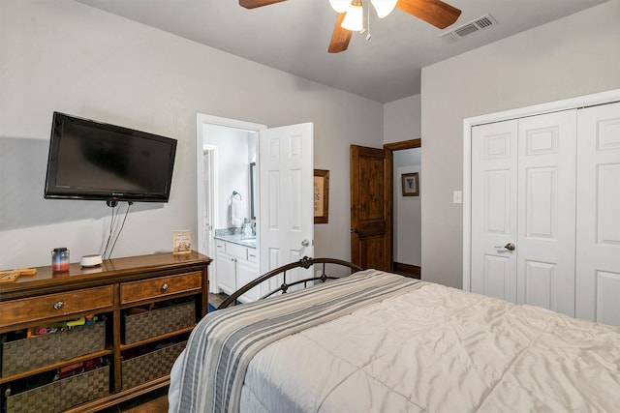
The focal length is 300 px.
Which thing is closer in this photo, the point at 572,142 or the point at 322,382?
the point at 322,382

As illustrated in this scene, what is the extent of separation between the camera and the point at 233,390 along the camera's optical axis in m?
1.12

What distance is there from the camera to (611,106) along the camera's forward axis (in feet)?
7.16

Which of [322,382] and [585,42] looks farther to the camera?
[585,42]

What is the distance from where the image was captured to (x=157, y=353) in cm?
206

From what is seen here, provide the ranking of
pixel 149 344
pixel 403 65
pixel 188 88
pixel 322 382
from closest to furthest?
pixel 322 382, pixel 149 344, pixel 188 88, pixel 403 65

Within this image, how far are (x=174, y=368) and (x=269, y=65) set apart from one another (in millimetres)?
2866

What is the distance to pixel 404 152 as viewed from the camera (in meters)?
5.39

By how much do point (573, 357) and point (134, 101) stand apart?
302 centimetres

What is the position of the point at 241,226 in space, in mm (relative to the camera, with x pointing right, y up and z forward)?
(-1069, -319, 4625)

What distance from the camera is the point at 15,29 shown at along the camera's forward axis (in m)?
1.91

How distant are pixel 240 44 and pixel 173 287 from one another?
2186 mm

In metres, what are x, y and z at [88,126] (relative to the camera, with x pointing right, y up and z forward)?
(-1.41, 0.51, 1.89)

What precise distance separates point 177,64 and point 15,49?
103cm

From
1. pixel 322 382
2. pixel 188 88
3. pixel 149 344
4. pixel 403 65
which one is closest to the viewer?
pixel 322 382

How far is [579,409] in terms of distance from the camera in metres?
0.81

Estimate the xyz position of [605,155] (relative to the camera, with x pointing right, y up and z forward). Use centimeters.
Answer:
(221, 38, 221)

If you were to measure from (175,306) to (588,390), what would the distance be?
7.24ft

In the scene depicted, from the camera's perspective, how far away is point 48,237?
6.62ft

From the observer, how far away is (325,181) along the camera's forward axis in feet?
12.2

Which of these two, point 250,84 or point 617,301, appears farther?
point 250,84

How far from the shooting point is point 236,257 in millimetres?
3867

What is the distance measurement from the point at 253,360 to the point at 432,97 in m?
3.11
